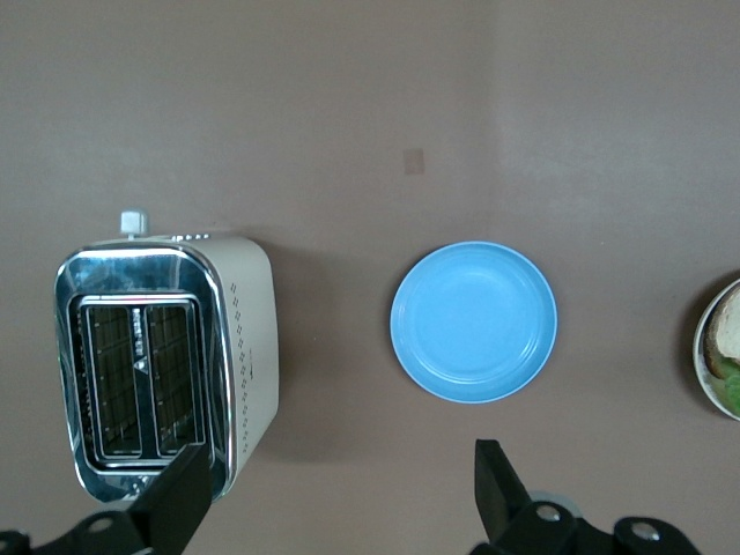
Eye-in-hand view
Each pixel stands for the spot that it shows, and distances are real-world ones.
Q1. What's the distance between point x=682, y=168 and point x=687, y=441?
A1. roughly 34.4 centimeters

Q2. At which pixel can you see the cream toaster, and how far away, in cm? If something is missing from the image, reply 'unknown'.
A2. x=163, y=359, 40.0 centimeters

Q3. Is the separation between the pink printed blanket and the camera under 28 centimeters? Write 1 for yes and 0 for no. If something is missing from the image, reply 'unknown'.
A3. unknown

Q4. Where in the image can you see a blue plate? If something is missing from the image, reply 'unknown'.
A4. x=473, y=319

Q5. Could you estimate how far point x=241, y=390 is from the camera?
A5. roughly 41.9 centimeters

